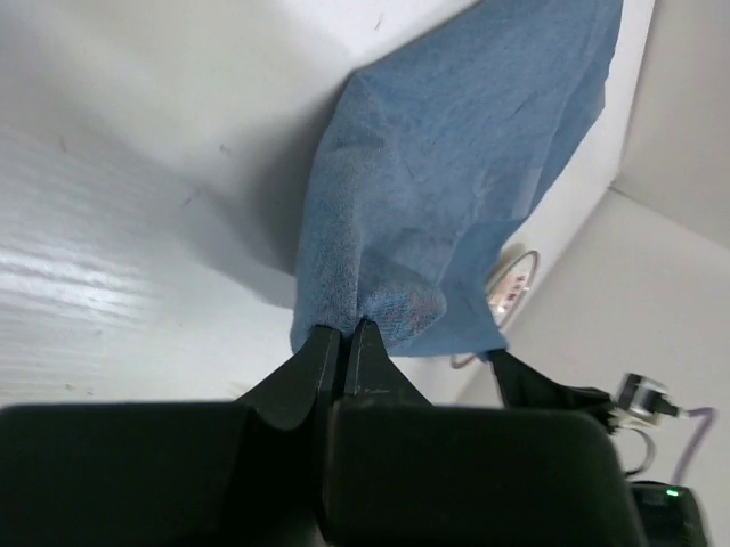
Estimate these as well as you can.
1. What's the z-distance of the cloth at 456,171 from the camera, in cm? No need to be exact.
~31 cm
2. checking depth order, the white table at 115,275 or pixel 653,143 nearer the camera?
The white table at 115,275
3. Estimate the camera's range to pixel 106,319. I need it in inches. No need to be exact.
~7 in
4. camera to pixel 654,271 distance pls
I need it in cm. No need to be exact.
~88 cm
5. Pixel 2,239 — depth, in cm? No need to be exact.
~14 cm
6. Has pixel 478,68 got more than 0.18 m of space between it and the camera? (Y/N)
Y
